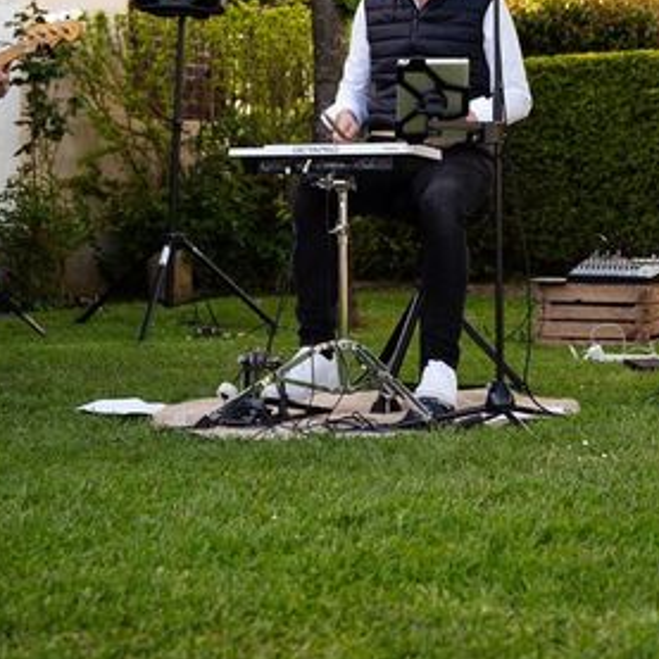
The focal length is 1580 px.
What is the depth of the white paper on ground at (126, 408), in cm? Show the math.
Endpoints: (78, 406), (164, 408)
Actual size: about 30.6 cm
Apparent size = sqrt((164 - 78)^2 + (408 - 406)^2) = 86 px
Distance from the camera = focal length * actual size / apparent size = 1580 * 30.6 / 86 = 562.2 cm
